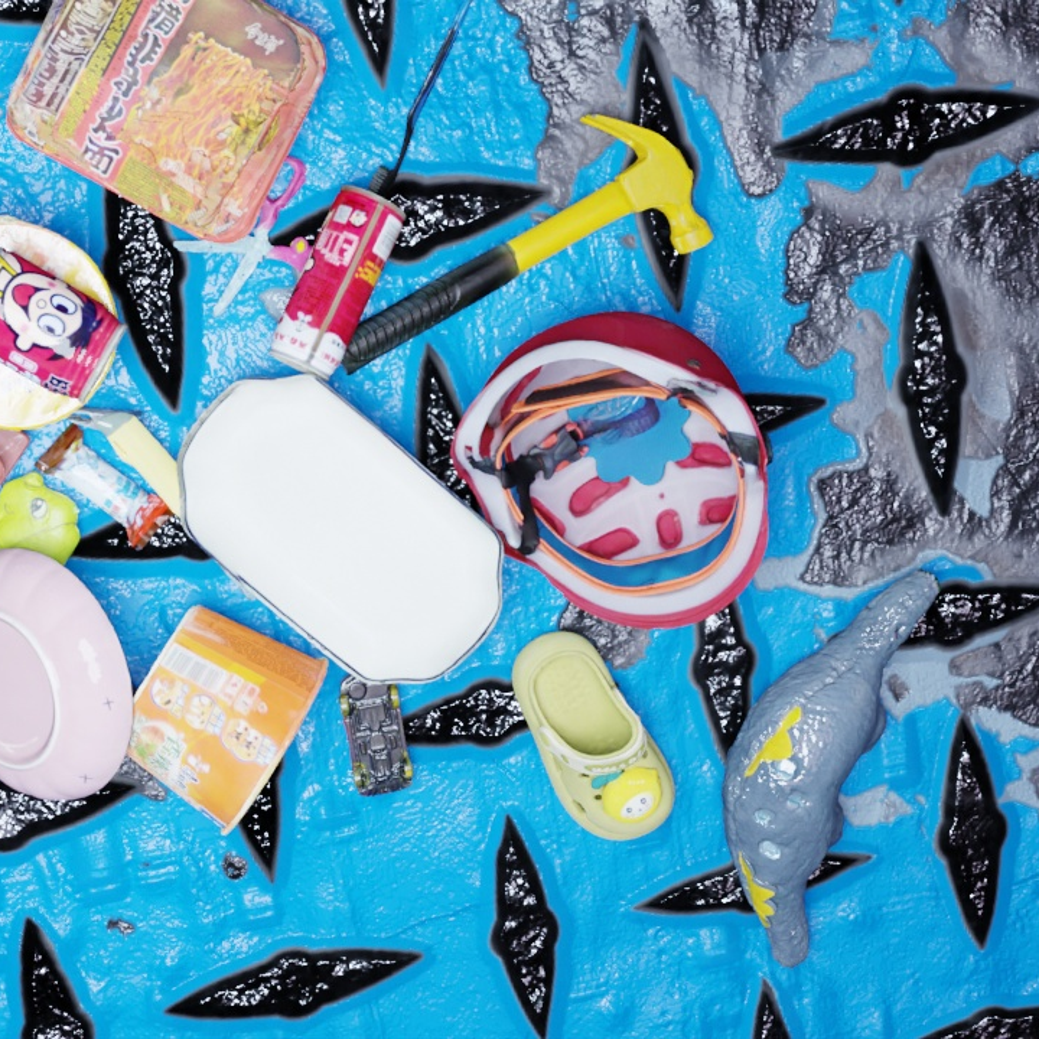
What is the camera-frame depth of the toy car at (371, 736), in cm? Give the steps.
Edge pixels: (363, 680), (383, 794)
Actual size across the view ≈ 9.2 cm
Size in pixels = √((383 - 363)² + (794 - 680)²) = 116 px
Focal length ≈ 1320 px
Depth = focal length · actual size / size in pixels = 1320 · 9.2 / 116 = 104.7 cm
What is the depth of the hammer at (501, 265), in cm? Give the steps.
Edge pixels: (343, 358), (709, 227)
Actual size across the view ≈ 29.4 cm
Size in pixels = √((709 - 343)² + (358 - 227)²) = 389 px
Depth = focal length · actual size / size in pixels = 1320 · 29.4 / 389 = 99.8 cm
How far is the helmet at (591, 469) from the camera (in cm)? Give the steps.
Edge pixels: (451, 455), (769, 455)
Actual size across the view ≈ 23.4 cm
Size in pixels = 769 - 451 = 318 px
Depth = focal length · actual size / size in pixels = 1320 · 23.4 / 318 = 97.1 cm
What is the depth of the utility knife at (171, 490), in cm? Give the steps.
Edge pixels: (103, 418), (259, 586)
Actual size across the view ≈ 17.4 cm
Size in pixels = √((259 - 103)² + (586 - 418)²) = 229 px
Depth = focal length · actual size / size in pixels = 1320 · 17.4 / 229 = 100.3 cm
